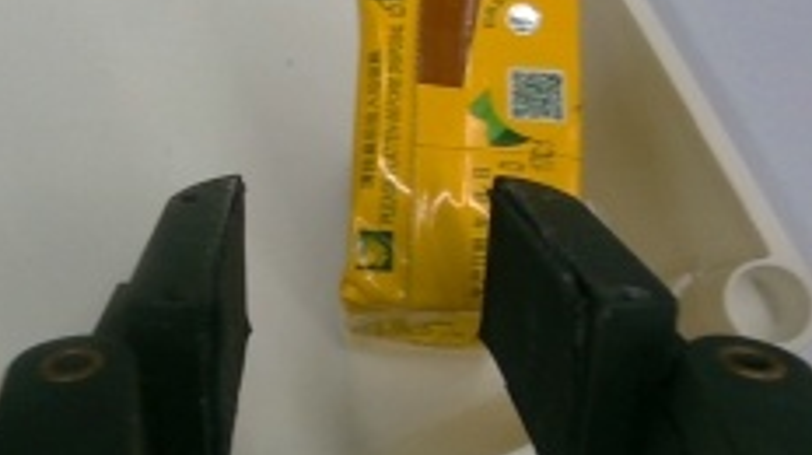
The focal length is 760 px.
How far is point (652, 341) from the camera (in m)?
0.072
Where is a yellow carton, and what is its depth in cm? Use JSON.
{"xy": [467, 71], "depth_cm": 13.0}
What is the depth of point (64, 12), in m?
0.259
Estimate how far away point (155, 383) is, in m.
0.076
